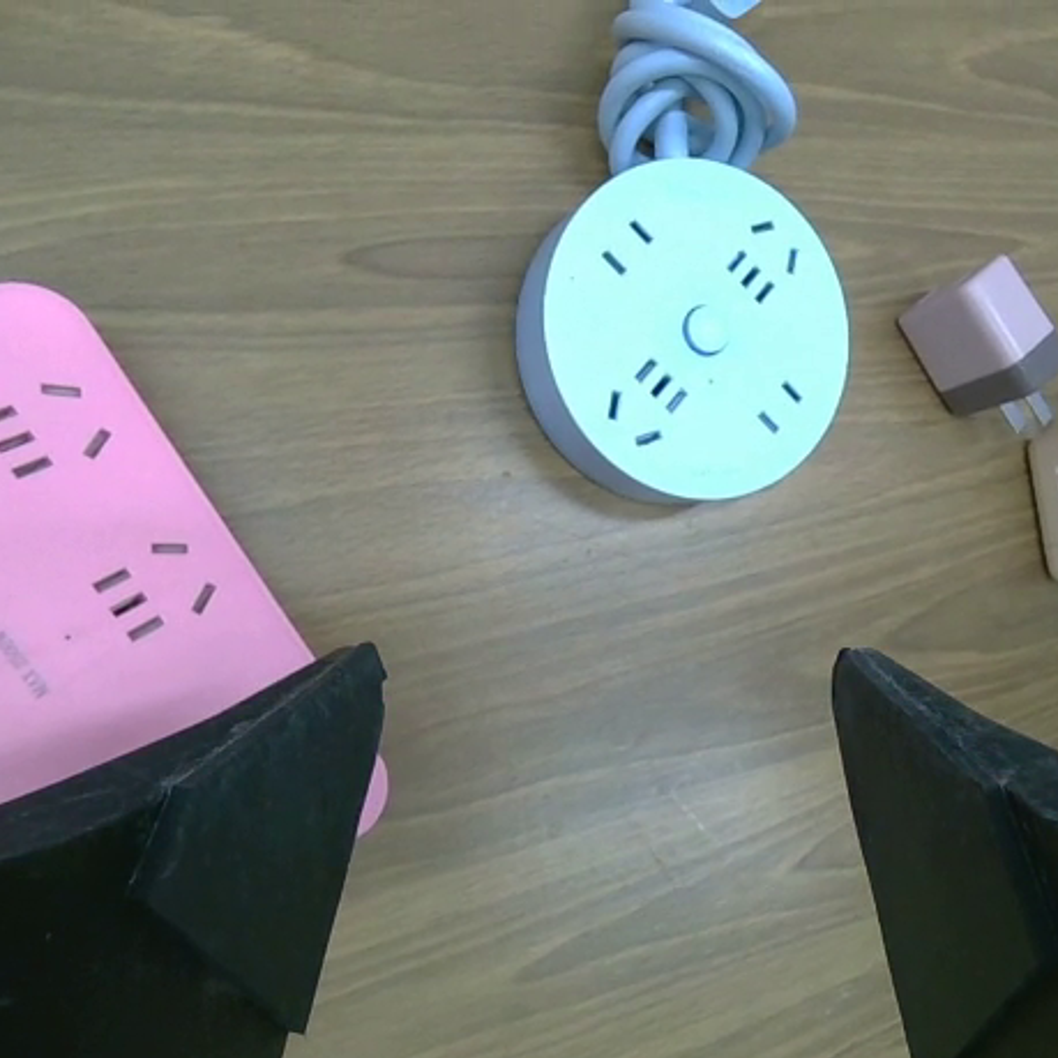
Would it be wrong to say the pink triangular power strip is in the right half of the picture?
yes
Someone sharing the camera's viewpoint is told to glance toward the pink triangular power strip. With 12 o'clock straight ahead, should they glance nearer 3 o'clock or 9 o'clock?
9 o'clock
